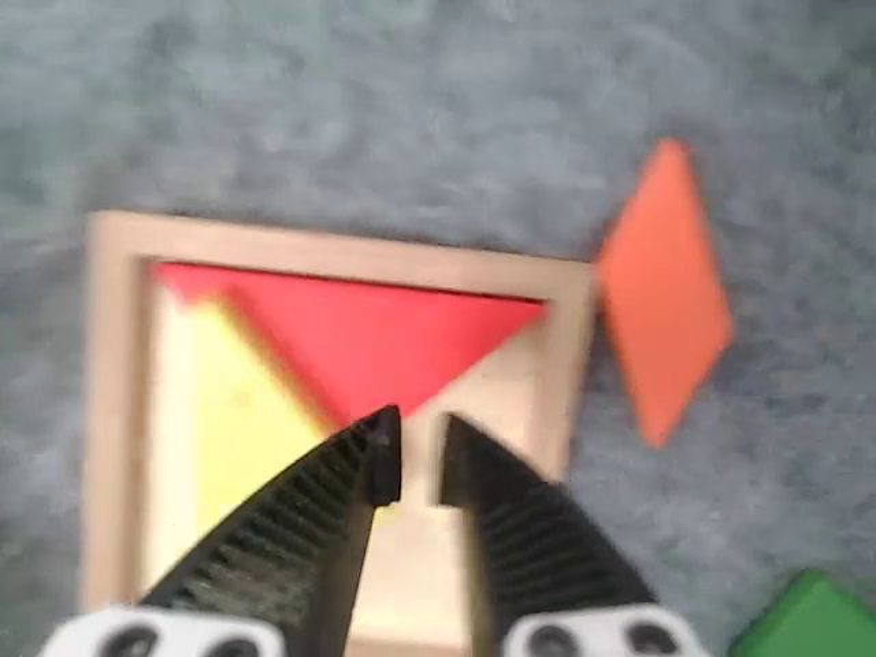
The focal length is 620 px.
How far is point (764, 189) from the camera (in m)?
0.155
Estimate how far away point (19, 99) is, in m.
0.158
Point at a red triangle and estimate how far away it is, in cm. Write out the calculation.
Location: (357, 330)
Edge pixels: (334, 421), (349, 281)
Size in pixels = √((349 − 334)² + (421 − 281)²) = 141 px
True size ≈ 3.6 cm
Distance from the camera = focal length × true size / size in pixels = 620 × 3.6 / 141 = 15.8 cm
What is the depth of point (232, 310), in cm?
15.1
